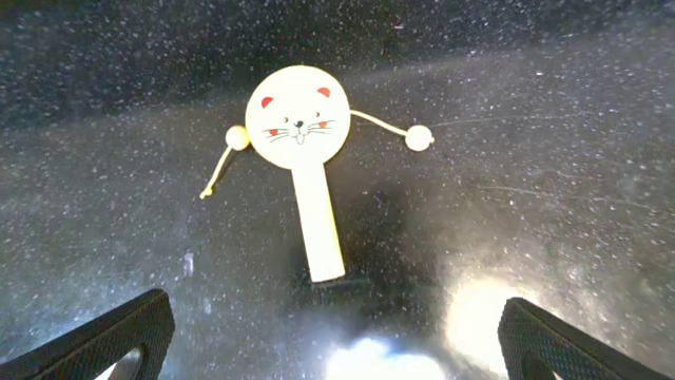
<question>how much the gripper must go left-right, up-down and front-back for touching the small rattle drum at (301, 133)? Answer in mm.</question>
<answer>left by 18 mm / up by 21 mm / forward by 83 mm</answer>
